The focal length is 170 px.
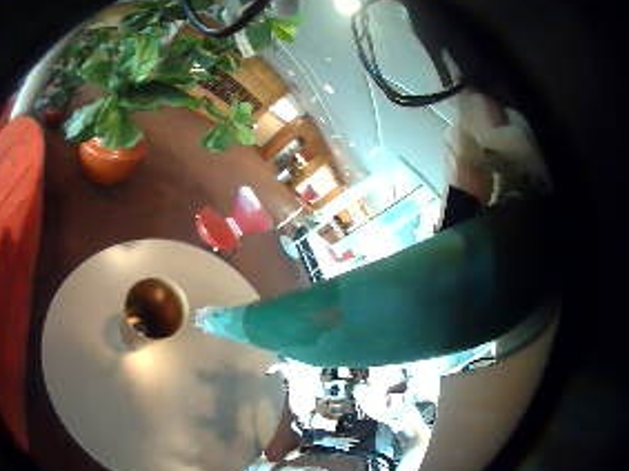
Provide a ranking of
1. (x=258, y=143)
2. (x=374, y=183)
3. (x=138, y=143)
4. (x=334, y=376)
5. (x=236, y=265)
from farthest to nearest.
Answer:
(x=258, y=143) → (x=374, y=183) → (x=236, y=265) → (x=138, y=143) → (x=334, y=376)

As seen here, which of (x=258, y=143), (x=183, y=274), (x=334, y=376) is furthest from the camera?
(x=258, y=143)

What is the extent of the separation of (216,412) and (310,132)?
8.179 meters

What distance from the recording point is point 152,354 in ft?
0.723

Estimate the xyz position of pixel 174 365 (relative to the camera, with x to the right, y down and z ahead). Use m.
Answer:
(-0.365, 0.356, 0.255)

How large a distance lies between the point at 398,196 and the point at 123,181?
5.675m

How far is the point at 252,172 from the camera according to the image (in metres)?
4.866

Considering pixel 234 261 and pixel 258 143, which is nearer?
pixel 234 261

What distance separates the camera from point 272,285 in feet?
7.301

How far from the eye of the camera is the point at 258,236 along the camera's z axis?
2.757 m

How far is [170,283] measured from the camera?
19.6 centimetres

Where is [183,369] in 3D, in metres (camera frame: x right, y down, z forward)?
(-0.346, 0.377, 0.268)

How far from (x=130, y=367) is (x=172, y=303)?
0.270 meters

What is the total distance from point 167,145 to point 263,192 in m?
2.752

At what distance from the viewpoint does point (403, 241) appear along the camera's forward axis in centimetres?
457.9

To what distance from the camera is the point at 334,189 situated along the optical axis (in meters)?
7.232

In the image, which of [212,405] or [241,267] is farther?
[241,267]

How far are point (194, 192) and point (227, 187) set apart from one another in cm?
101.0

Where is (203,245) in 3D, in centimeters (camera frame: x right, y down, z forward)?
(-120.8, 7.7, 156.3)

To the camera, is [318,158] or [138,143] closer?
[138,143]

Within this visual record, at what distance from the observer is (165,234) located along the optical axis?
1.196m

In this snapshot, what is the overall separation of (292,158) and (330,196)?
2.369 m

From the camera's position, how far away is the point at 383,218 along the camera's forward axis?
453.1cm
